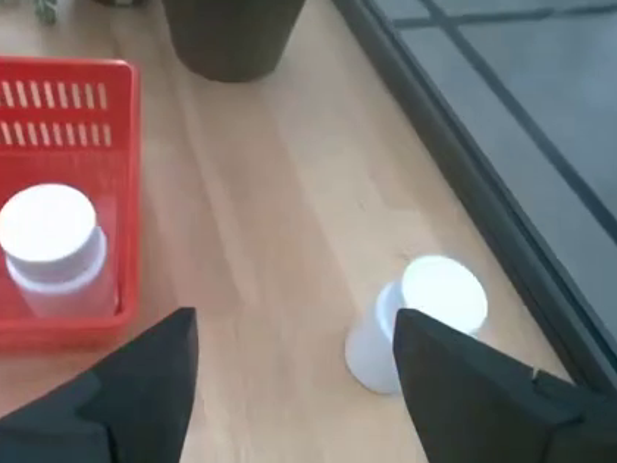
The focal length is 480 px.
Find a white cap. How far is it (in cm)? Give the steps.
Pixel: (442, 288)
Endpoints: (404, 271), (487, 309)
Size in pixels = sqrt((487 - 404)^2 + (309 - 271)^2) = 91 px
Physical size: about 3.4 cm
Distance = focal length * physical size / size in pixels = 480 * 3.4 / 91 = 17.9 cm
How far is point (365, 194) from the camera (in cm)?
30.1
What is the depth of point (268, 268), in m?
0.264
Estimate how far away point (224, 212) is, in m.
0.281
